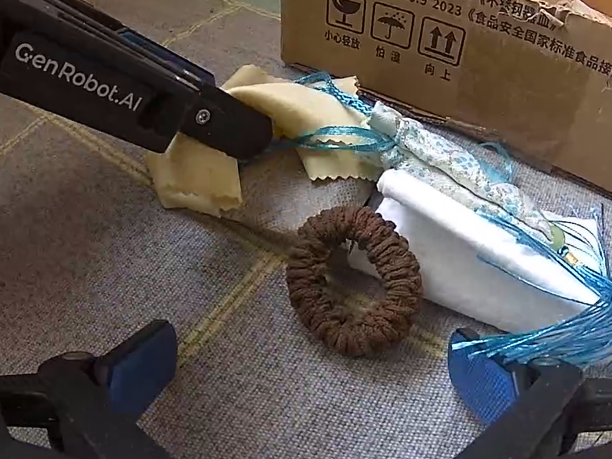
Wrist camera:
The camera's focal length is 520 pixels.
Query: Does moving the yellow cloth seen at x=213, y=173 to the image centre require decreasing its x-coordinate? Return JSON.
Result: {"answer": "no"}
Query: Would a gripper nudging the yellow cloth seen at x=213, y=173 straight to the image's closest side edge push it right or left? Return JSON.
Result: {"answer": "left"}
